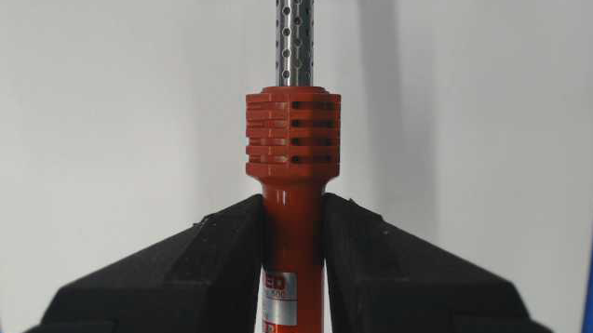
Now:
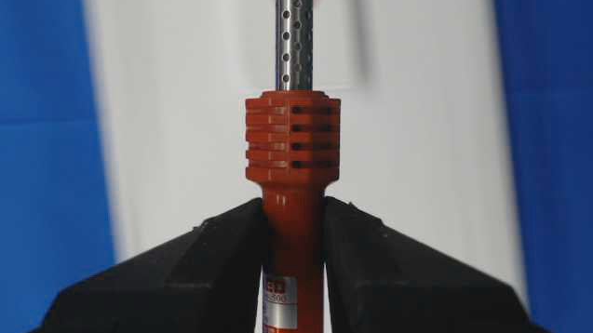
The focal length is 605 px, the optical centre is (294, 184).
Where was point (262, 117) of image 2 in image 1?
moved
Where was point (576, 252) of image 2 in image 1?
out of view
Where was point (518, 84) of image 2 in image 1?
out of view
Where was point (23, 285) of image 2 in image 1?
out of view
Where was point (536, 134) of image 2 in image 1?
out of view
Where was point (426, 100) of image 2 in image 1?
[496, 3]
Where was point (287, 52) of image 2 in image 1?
moved
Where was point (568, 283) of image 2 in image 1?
out of view
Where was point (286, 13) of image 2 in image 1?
moved
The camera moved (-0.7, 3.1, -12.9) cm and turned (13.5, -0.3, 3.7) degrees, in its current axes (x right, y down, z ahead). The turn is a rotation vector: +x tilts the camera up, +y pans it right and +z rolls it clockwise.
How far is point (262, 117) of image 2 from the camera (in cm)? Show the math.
In image 1: it moved, so can't triangulate
Depth ≈ 15.3 cm
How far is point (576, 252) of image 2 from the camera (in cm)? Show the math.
In image 1: out of view, so can't triangulate
Depth ≈ 35.7 cm
